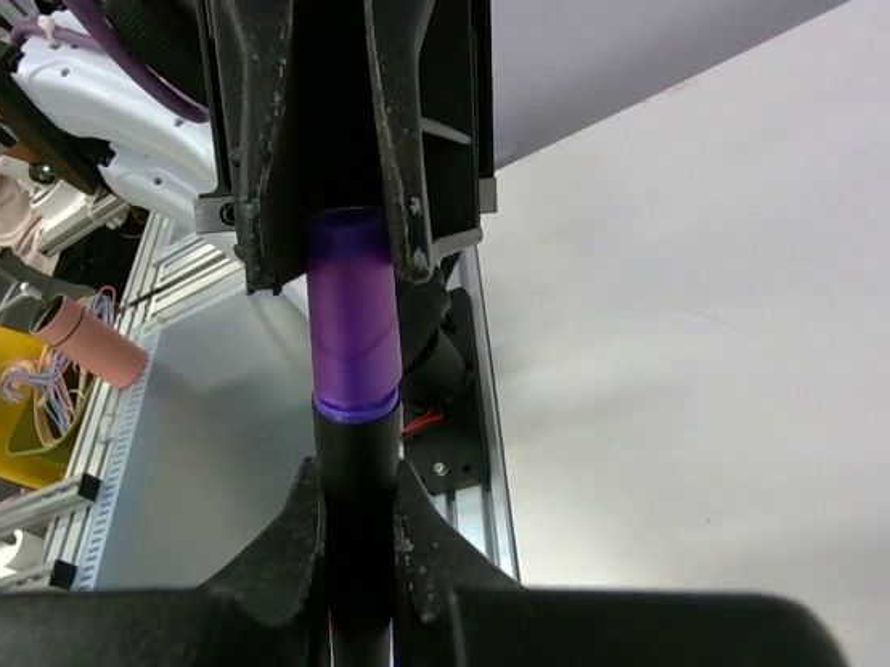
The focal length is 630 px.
**Is the purple cap at [352, 301] small enough across to fit a 3 centimeters opening?**
Yes

**What length does the purple cap at [352, 301] have? Give it in cm. Reply in plain English.**
3.3 centimeters end to end.

**Need depth of the purple cap at [352, 301] from the camera. Give it in cm. Reply in plain English.**
The depth is 9.1 centimeters.

